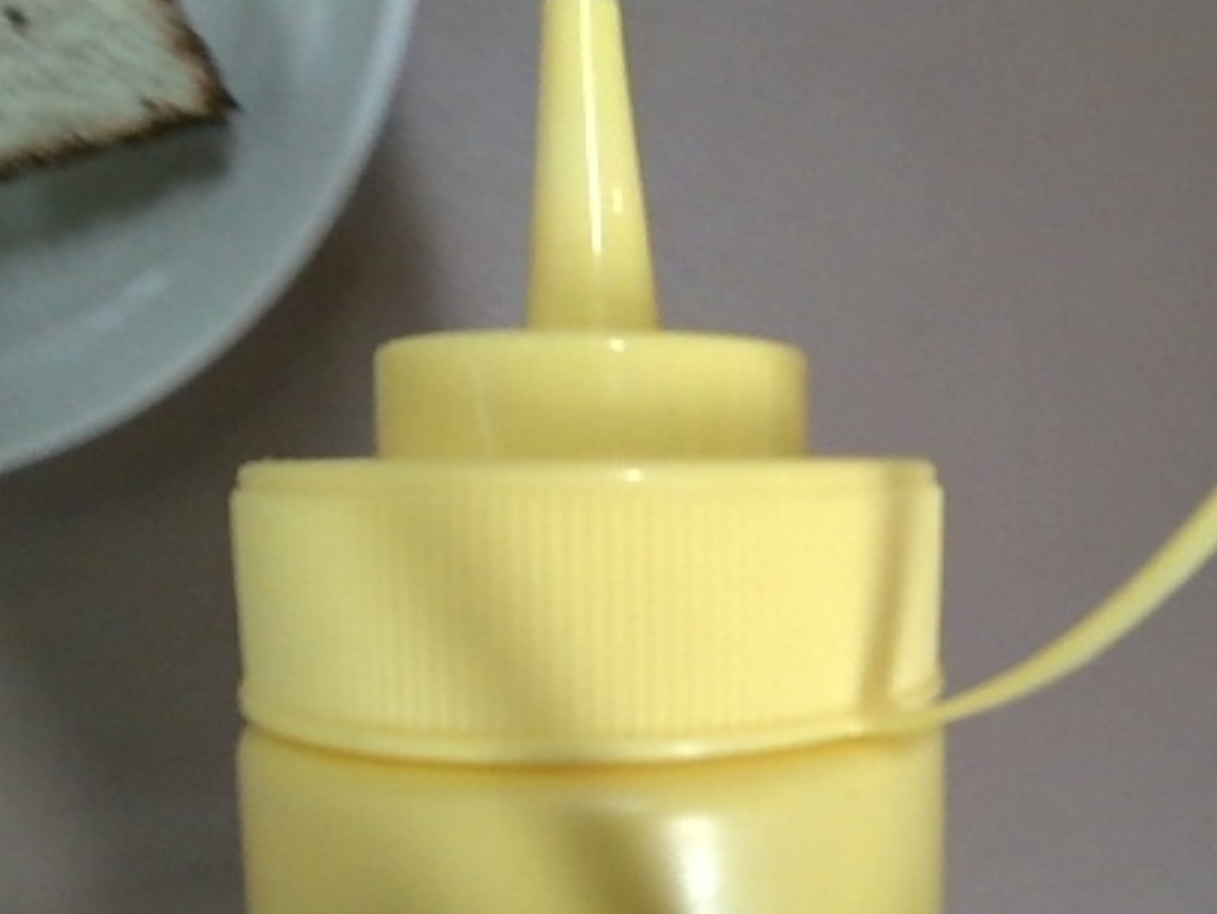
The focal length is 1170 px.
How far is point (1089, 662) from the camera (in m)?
0.333
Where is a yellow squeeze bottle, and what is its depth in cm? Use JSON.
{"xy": [596, 876], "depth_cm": 8.2}
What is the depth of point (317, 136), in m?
0.188
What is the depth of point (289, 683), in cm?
8.8
